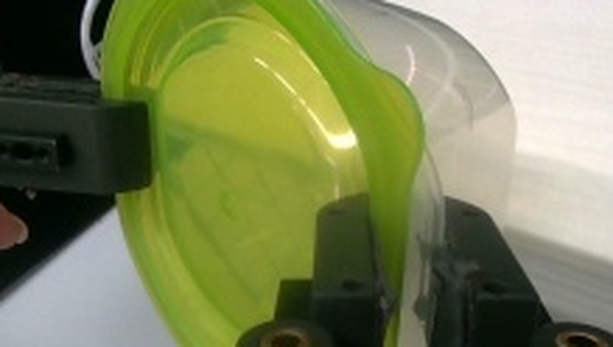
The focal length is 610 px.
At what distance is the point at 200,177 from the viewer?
6.09 inches

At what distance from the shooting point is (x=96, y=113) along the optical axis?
0.151m

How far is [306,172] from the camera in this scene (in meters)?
0.128

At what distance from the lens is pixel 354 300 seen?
0.074m

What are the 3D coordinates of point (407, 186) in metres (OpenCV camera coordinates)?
(0.016, 0.002, 0.097)

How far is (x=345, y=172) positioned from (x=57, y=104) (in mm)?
78

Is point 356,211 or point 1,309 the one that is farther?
point 1,309

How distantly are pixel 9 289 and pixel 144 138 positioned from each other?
0.473 meters

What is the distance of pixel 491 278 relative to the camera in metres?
0.077

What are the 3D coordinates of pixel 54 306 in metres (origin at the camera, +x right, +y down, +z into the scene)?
(-0.217, 0.116, 0.529)

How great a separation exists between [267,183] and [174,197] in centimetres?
3.6

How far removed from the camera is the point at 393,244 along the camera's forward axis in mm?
99

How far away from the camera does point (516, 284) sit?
75mm

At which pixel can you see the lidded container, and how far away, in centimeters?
(253, 152), 13.8 centimeters

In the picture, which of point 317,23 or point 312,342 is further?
point 317,23

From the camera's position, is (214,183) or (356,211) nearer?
(356,211)

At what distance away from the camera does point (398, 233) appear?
0.098 meters

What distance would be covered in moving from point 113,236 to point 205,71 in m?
0.472
